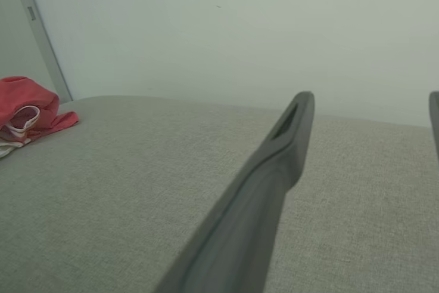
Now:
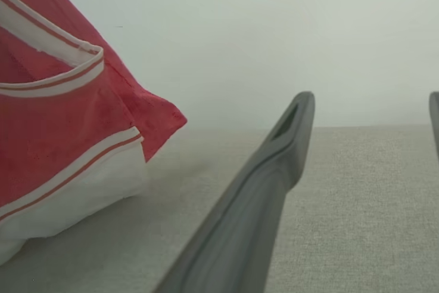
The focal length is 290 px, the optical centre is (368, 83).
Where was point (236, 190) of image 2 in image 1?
on the gripper
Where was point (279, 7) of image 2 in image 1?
[362, 7]
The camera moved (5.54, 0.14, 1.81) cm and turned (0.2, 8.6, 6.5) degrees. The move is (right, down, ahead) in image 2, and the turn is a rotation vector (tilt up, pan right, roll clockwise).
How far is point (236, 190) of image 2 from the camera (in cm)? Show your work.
Same point in image 1: it moves with the camera, so can't triangulate
Estimated depth ≈ 6.9 cm
